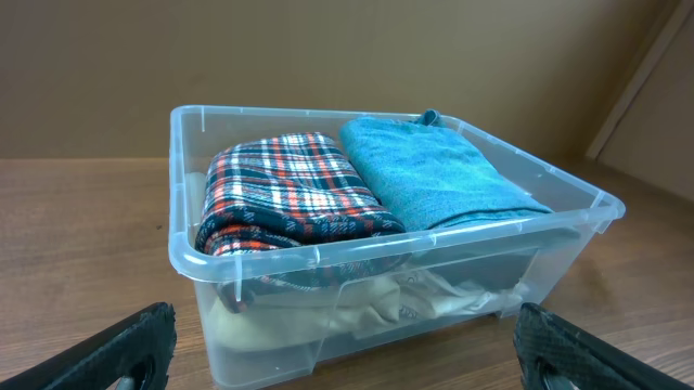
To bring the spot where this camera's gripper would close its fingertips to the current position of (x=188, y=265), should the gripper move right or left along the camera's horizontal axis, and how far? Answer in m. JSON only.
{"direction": "left", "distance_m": 0.078}

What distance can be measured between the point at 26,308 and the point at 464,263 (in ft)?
1.173

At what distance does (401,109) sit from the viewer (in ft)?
2.246

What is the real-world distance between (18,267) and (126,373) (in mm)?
355

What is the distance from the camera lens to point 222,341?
21.6cm

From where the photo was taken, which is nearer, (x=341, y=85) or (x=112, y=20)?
(x=112, y=20)

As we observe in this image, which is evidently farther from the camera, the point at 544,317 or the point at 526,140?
the point at 526,140

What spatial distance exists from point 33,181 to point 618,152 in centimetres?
117.7

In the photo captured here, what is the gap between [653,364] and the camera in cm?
34.0

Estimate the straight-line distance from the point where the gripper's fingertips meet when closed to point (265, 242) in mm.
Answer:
126

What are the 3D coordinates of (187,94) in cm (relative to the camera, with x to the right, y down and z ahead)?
(-24.7, -15.5, 53.8)

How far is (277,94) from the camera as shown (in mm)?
587

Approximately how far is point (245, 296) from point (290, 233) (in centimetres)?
4.7

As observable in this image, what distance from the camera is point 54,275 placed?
0.319 metres

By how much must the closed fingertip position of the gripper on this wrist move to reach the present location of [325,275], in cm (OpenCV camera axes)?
(-1.2, 1.4, 11.5)

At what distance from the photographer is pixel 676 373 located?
335 millimetres

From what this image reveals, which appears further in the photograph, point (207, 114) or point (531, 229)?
point (207, 114)

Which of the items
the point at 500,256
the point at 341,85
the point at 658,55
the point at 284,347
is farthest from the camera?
the point at 658,55

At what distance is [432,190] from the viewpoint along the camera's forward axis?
1.053 ft

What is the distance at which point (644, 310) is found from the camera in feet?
1.341

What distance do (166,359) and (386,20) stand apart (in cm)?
60.5

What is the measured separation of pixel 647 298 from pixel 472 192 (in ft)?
0.997

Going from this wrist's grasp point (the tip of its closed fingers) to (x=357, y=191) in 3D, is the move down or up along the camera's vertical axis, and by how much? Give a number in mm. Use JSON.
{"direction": "up", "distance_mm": 37}

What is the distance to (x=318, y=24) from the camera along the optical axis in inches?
21.69

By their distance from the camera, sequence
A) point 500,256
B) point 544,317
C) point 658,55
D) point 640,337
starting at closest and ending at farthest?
point 544,317, point 500,256, point 640,337, point 658,55

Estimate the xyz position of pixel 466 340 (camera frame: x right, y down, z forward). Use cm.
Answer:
(11.1, 13.6, 32.8)

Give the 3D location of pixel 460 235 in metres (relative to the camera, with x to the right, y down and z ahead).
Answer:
(0.075, 0.027, 0.236)
